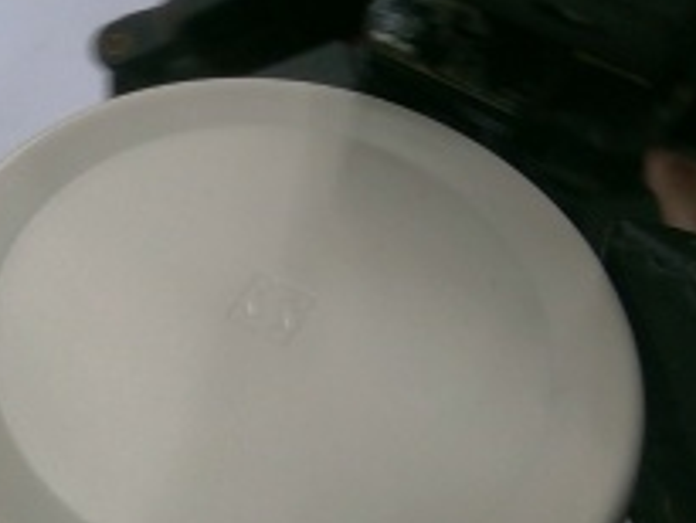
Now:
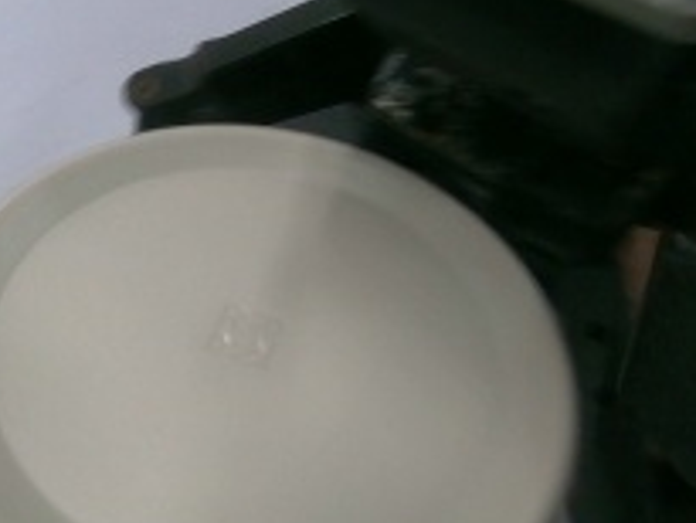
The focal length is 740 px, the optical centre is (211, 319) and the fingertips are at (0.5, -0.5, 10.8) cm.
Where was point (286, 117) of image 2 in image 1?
[267, 64]
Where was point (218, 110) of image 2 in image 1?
[195, 62]
